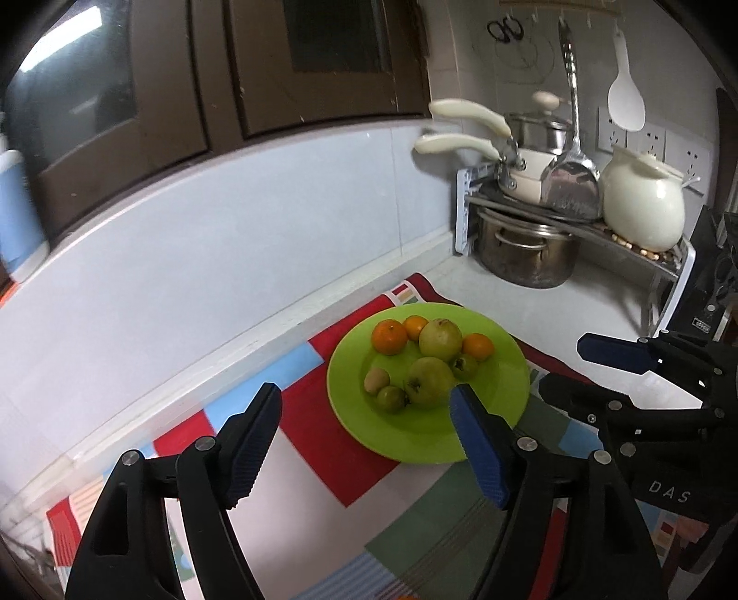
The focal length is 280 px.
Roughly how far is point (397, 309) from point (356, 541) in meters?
0.279

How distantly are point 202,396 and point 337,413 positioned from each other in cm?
16.3

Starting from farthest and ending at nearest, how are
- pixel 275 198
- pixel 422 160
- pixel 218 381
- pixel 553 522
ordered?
pixel 422 160 → pixel 218 381 → pixel 275 198 → pixel 553 522

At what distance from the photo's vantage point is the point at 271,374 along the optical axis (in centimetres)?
32.0

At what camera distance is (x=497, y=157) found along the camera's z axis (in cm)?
34.5

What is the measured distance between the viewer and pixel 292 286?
0.332 metres

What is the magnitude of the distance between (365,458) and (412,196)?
35.9 cm

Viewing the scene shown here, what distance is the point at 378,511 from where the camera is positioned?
19.9 cm

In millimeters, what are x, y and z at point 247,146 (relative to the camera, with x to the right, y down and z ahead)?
(-139, -195, 269)

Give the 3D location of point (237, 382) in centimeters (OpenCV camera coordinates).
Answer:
(-15.2, 8.2, 30.5)

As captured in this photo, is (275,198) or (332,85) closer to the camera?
(275,198)

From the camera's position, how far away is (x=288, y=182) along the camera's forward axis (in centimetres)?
26.9

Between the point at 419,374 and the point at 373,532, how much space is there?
0.150 metres

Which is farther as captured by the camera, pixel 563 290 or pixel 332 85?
pixel 563 290

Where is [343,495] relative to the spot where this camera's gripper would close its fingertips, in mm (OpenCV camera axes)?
(-20, 127, 83)

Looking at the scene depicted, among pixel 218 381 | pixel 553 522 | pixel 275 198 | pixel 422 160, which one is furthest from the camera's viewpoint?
pixel 422 160

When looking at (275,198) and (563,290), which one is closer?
(275,198)

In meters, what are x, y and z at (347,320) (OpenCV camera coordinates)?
(-0.025, 0.009, 0.373)

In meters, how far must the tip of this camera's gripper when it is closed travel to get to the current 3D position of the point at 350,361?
0.190

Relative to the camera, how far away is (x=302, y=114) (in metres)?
0.295

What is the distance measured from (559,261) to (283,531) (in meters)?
0.504

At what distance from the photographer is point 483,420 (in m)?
0.085

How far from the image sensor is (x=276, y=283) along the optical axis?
0.315m

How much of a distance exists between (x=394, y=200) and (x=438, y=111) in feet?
0.475

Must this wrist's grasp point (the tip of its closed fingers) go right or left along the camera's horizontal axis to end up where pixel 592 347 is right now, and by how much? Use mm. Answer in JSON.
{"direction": "right", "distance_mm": 146}

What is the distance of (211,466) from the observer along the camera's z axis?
65mm

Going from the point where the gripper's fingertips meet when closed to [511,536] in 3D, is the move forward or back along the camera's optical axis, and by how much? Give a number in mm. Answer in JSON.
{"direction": "back", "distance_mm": 91}
